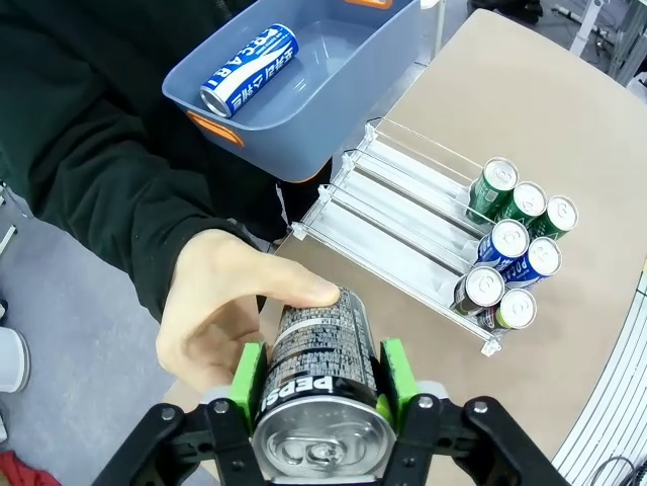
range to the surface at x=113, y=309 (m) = 1.581
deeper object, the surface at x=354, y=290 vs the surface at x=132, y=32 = surface at x=354, y=290
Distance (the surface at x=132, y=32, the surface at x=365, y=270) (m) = 0.485
